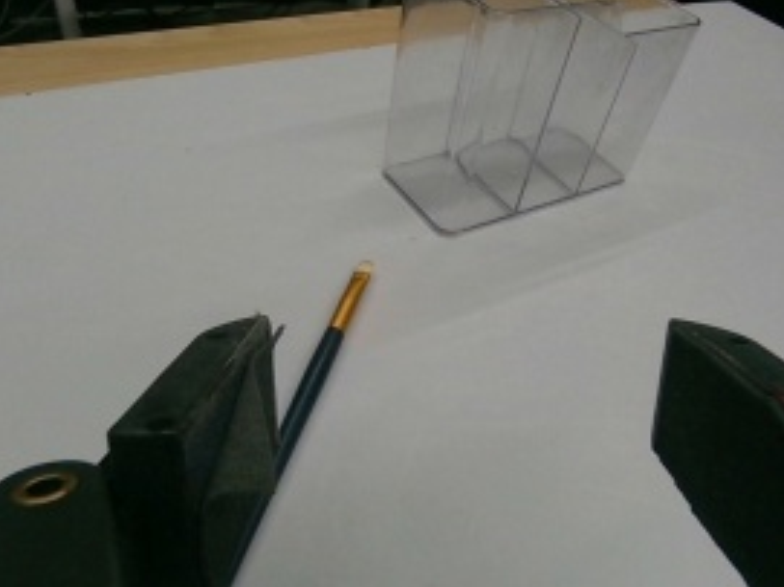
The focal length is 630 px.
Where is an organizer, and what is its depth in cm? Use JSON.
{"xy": [533, 65], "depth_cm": 24.0}
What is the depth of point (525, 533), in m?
0.20
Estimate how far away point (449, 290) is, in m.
0.27
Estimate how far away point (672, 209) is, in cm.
33.4
